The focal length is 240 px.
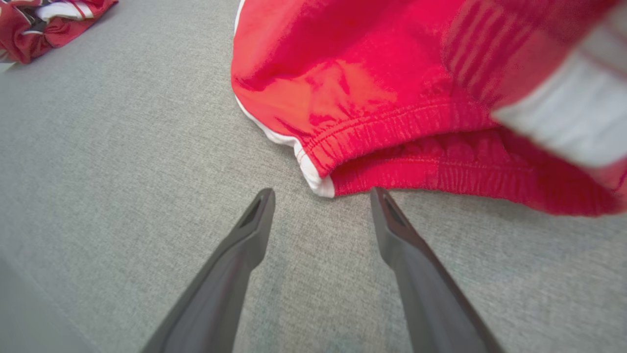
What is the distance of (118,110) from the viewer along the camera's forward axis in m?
0.195

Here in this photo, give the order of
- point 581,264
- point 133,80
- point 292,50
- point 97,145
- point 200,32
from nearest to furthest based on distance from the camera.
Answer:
point 581,264 < point 292,50 < point 97,145 < point 133,80 < point 200,32

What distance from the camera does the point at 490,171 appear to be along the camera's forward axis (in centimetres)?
11.4

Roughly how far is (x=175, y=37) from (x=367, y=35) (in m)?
0.199

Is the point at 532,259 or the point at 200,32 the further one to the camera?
the point at 200,32

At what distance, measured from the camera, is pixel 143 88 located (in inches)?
7.92

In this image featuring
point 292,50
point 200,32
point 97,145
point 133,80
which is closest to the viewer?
point 292,50

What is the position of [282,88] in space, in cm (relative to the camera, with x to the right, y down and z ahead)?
(-2.0, -5.5, 15.4)

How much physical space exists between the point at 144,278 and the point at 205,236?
0.042 m

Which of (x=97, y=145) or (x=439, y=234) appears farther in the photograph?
(x=97, y=145)

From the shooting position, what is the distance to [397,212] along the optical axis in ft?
0.300

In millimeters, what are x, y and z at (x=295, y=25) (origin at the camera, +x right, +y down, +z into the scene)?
(-11, -87, 140)

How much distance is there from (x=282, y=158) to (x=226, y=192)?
3.8cm

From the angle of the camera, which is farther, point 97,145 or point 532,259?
point 97,145

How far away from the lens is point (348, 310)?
0.349 feet

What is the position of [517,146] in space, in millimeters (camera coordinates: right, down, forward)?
(96, -14, 112)

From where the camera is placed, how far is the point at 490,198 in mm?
115

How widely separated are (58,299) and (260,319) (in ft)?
0.469

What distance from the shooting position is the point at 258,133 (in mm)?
156

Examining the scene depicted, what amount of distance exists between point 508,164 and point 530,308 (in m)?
0.061

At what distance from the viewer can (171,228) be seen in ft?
0.458

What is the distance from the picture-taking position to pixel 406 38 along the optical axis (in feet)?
0.436

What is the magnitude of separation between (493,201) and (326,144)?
8.4 cm
